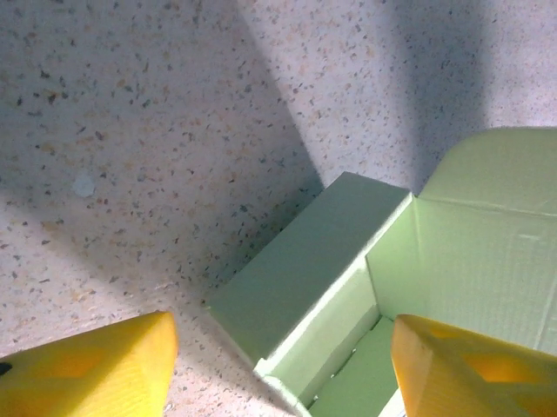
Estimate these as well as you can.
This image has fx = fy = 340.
How much distance lies between the spot at (x=442, y=365) and the spot at (x=71, y=349), point to point, in inches?
Roughly 3.0 inches
How much distance lies between the spot at (x=473, y=109) and the spot at (x=509, y=281), point to point, in inches?
Roughly 7.9 inches
How much distance lies between the spot at (x=36, y=340) and the spot at (x=345, y=309), point to point, in inches?
Roughly 6.9 inches
